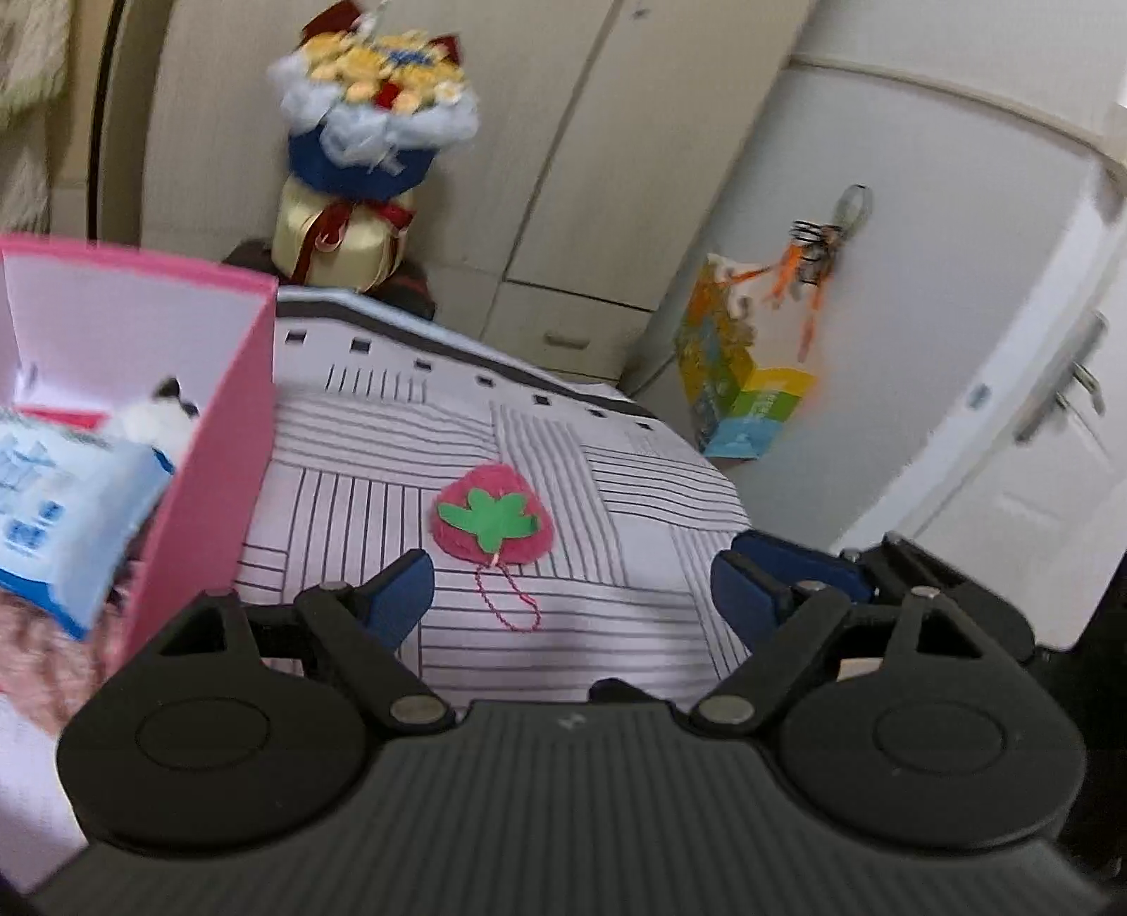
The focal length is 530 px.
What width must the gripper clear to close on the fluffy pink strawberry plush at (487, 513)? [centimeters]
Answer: around 5.8 cm
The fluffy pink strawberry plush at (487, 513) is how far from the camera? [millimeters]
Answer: around 273 mm
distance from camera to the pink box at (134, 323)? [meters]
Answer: around 0.203 m
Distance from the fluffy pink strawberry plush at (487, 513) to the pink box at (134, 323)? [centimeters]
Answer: around 22.3 cm
